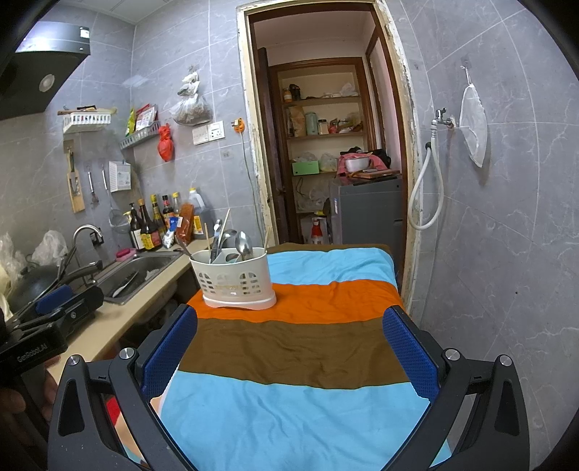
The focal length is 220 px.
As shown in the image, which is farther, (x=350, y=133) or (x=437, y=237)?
(x=350, y=133)

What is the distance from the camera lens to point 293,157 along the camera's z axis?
2.15m

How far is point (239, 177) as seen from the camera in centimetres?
99.2

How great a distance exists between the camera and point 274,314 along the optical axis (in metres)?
0.47

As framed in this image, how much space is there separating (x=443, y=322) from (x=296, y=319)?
2.773 feet

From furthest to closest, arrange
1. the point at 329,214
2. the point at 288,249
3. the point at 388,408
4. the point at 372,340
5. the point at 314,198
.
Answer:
the point at 314,198 → the point at 329,214 → the point at 288,249 → the point at 372,340 → the point at 388,408

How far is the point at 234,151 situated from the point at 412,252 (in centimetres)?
99.6

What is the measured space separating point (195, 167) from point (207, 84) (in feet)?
1.42

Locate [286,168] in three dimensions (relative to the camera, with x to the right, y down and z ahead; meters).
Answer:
(0.000, -0.699, 2.029)

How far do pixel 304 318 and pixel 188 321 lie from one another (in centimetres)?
37.4

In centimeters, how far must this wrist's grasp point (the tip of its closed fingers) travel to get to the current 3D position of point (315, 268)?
49.4

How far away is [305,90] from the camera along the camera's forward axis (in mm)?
1898

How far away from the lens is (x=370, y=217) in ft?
4.35

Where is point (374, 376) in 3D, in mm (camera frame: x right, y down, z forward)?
(133, 203, 274)

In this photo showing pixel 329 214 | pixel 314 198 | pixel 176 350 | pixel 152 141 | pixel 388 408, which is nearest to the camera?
pixel 176 350

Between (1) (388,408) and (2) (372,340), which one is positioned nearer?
(1) (388,408)

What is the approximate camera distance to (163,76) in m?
0.82

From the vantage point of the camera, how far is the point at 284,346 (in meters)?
0.37

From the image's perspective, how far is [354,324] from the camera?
0.40 m

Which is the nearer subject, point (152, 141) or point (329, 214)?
point (152, 141)

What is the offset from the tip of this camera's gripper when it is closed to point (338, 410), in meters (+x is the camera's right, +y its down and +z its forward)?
(0.069, 0.190, 0.102)

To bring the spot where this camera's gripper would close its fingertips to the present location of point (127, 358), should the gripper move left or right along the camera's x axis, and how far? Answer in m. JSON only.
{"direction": "left", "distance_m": 0.061}

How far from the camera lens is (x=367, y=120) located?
5.900 ft

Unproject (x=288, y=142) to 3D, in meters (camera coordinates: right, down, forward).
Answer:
(0.014, -1.016, 2.104)

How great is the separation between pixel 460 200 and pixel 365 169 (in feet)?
2.91

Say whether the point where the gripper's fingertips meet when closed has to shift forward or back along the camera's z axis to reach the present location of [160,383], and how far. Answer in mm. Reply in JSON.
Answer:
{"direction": "back", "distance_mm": 65}

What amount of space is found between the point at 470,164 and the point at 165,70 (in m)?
1.49
